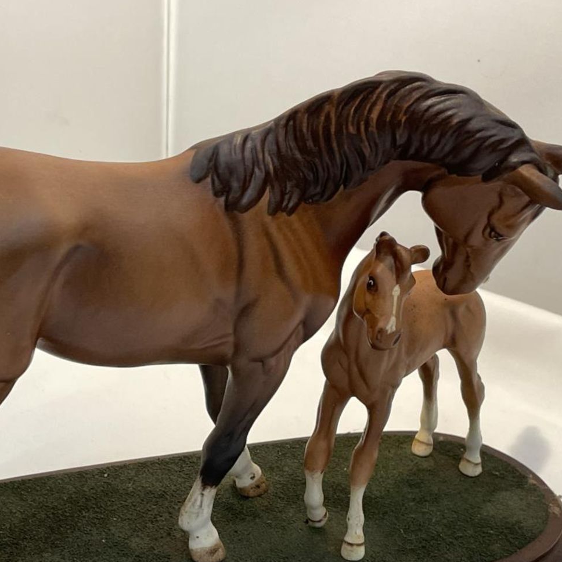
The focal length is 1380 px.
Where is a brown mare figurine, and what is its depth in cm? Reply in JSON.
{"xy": [108, 280], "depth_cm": 37.1}
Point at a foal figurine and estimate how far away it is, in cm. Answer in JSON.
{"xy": [385, 362], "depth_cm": 41.3}
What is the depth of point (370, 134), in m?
0.375
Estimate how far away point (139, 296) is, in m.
0.376
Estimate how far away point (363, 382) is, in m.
0.418
